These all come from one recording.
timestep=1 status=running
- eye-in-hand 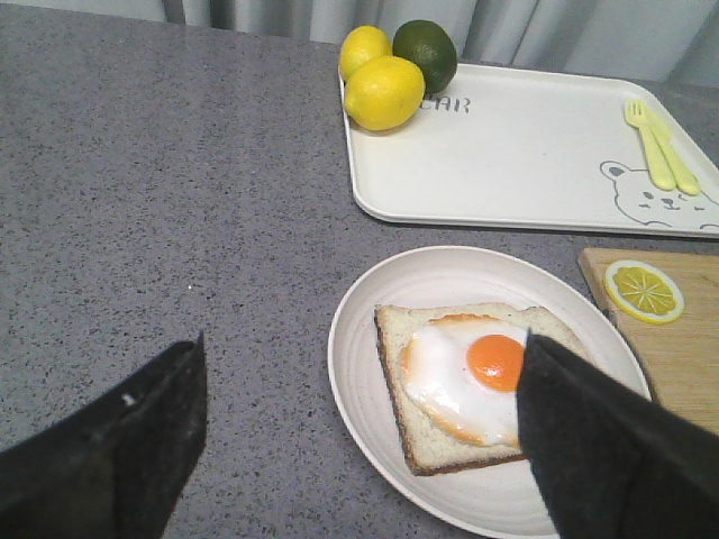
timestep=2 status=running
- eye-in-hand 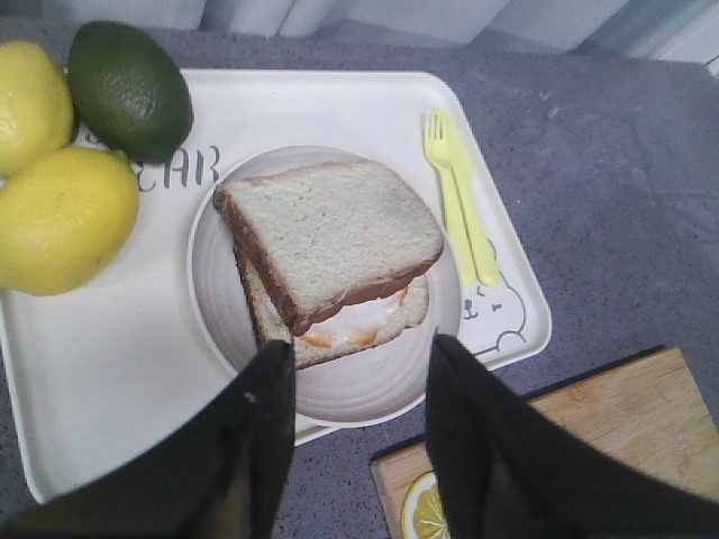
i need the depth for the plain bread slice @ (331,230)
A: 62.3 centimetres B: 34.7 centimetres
B

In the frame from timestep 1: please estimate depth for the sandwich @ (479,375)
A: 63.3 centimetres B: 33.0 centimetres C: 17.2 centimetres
B

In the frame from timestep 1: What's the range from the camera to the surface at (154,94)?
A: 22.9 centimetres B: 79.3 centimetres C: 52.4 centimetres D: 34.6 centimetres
C

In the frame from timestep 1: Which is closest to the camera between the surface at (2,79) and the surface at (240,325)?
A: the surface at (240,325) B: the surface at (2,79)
A

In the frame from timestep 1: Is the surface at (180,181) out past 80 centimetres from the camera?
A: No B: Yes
A

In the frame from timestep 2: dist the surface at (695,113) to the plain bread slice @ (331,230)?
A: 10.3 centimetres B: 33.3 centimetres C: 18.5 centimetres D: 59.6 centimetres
D

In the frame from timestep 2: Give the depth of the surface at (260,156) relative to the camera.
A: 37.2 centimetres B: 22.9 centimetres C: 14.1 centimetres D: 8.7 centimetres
A

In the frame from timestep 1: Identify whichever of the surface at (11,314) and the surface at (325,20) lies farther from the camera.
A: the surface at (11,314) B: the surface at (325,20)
B

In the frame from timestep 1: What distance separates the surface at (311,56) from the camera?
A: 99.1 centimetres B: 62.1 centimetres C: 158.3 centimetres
B

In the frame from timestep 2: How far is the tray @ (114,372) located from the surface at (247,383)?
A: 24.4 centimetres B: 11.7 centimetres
A

